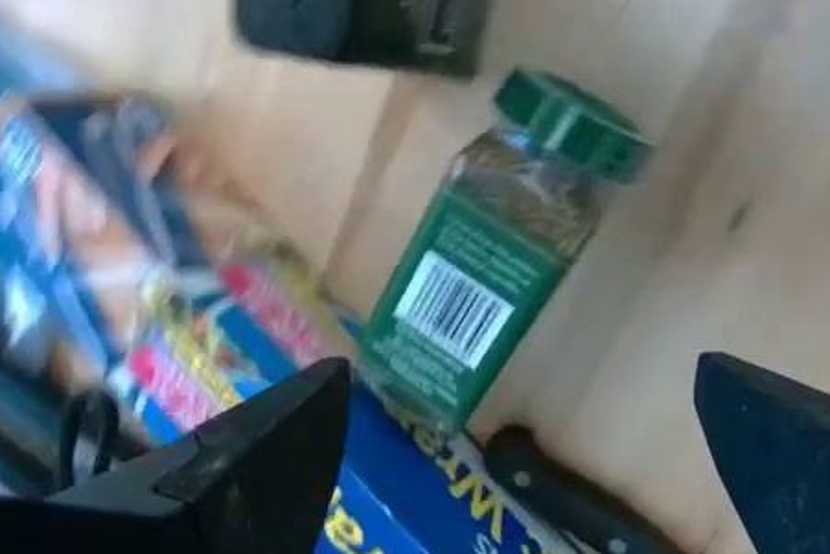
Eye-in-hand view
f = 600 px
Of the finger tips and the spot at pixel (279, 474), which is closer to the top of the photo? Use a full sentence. The finger tips are nearer the top of the photo than the spot at pixel (279, 474).
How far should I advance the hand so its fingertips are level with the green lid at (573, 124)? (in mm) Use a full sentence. In the gripper's forward direction, the gap from the tips to the green lid at (573, 124) measures 48 mm.
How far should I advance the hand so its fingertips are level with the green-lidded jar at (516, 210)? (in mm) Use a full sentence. In the gripper's forward direction, the gap from the tips to the green-lidded jar at (516, 210) measures 52 mm.
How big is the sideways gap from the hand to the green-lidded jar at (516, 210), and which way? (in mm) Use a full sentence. For the fingers to line up with the green-lidded jar at (516, 210), the hand should shift 4 mm right.
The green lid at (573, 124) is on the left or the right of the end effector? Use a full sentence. With respect to the fingers, the green lid at (573, 124) is located on the right.
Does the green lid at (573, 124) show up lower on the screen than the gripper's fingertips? No.
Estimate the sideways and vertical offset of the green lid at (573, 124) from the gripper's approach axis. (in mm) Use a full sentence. The alignment correction needed for the green lid at (573, 124) in the gripper's frame is 16 mm right and 41 mm up.
